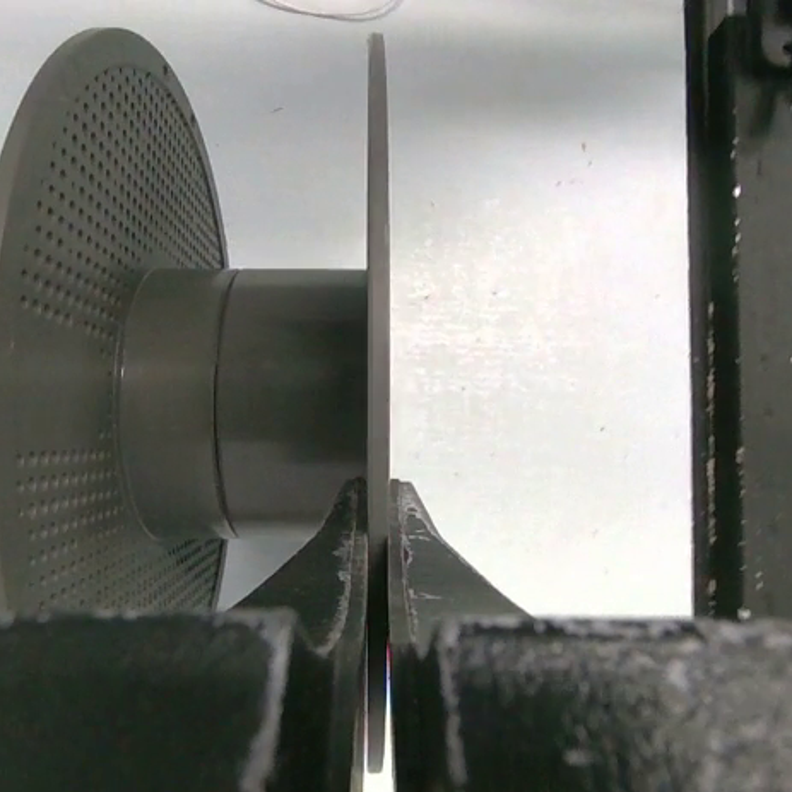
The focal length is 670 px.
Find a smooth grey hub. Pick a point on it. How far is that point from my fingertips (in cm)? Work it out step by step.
Where the fingertips would meet: at (378, 482), depth ≈ 14.9 cm
Smooth grey hub: at (243, 363), depth ≈ 17.0 cm
Ahead = object depth - fingertip depth = 17.0 - 14.9 = 2.1 cm
Right of the fingertips ≈ -3.5 cm
Down from the fingertips ≈ -2.8 cm
Straight-line distance = sqrt(ahead^2 + right^2 + down^2) = sqrt(2.1^2 + (-3.5)^2 + (-2.8)^2) = 4.9 cm
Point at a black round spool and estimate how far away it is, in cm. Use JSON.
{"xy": [171, 402], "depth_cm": 16.8}
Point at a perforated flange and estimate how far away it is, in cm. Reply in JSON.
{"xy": [103, 195], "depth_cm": 16.1}
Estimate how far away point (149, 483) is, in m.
0.17
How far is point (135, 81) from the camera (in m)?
0.18
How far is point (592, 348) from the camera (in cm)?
32.1
